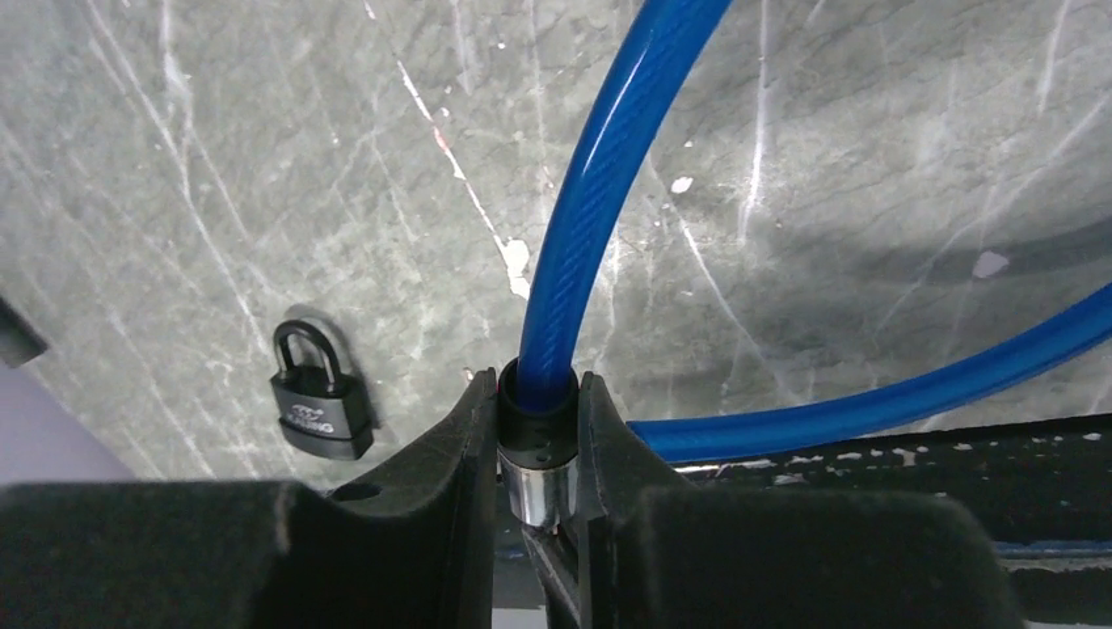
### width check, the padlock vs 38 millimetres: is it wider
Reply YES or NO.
YES.

